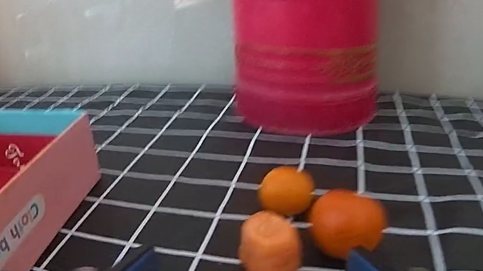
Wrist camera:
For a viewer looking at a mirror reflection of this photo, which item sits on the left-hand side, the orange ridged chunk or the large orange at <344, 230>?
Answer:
The large orange.
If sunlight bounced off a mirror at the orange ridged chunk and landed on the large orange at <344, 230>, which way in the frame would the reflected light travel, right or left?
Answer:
Right.
